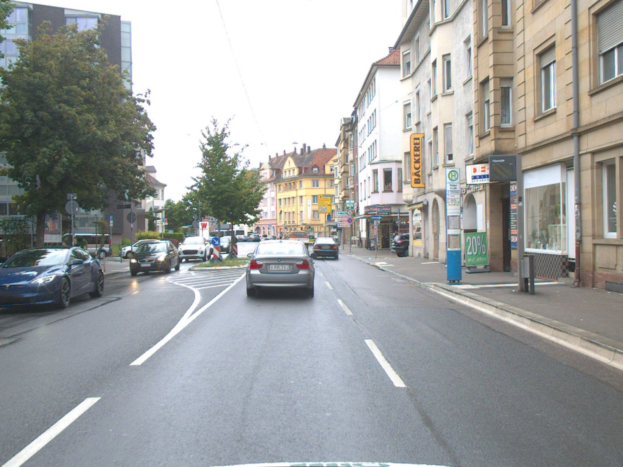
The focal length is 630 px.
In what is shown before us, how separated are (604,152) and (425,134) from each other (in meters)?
21.0

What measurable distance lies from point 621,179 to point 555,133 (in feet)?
12.8

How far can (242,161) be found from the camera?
100 feet

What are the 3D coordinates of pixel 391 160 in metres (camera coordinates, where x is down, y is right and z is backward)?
(-6.22, 7.15, -56.20)

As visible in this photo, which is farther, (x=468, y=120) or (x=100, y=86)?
(x=100, y=86)

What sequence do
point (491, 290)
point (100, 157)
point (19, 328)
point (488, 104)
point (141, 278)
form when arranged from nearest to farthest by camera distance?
1. point (19, 328)
2. point (491, 290)
3. point (488, 104)
4. point (141, 278)
5. point (100, 157)

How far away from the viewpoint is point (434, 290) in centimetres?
1947

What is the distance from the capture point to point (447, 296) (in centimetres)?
1759

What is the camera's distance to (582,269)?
16.8 meters

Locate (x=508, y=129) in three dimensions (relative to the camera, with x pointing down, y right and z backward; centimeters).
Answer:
(-340, 679, -2168)

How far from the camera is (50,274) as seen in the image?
14753 millimetres

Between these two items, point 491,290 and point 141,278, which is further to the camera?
point 141,278

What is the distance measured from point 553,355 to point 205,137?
24.8 m

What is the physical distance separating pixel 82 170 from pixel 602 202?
2487 cm

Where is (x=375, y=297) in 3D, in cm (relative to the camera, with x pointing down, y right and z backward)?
(158, 166, -1638)

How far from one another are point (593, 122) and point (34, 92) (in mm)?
23583

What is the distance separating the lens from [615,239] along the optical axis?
1521 cm

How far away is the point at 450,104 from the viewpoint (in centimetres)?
2997

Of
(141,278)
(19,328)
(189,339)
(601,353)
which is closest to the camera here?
(601,353)

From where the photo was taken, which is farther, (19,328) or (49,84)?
(49,84)

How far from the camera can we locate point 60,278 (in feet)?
48.6

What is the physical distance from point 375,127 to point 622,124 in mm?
44408

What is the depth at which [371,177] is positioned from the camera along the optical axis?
57208mm
